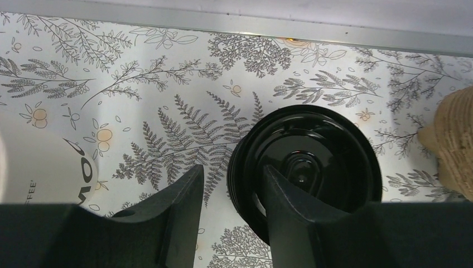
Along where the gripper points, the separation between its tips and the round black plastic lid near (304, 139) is two centimetres.
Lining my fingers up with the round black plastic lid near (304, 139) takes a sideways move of five centimetres right.
